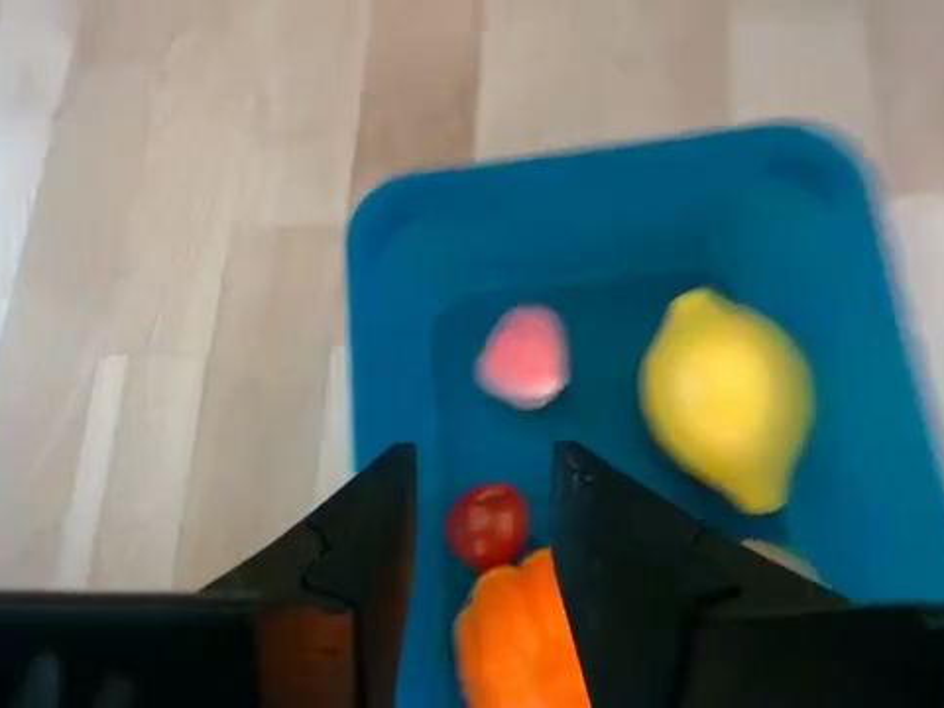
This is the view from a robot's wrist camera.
Ignoring sideways offset, the small red tomato is ahead of the fingertips along the approach axis by 6.2 cm.
The vertical component of the small red tomato's offset from the gripper axis, in the wrist image, is 5.2 cm down.
